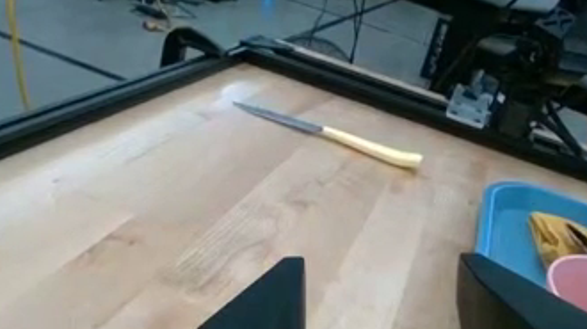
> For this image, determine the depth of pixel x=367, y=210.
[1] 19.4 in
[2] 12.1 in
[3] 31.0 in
[1]
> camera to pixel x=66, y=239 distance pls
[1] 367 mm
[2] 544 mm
[1]
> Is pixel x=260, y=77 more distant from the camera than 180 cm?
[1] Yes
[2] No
[2]
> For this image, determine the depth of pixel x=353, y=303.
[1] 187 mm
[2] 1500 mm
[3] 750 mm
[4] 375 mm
[4]
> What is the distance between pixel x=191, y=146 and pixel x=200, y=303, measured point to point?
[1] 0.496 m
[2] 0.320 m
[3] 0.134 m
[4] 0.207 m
[4]
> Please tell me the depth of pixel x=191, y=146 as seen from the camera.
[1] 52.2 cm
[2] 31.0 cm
[1]
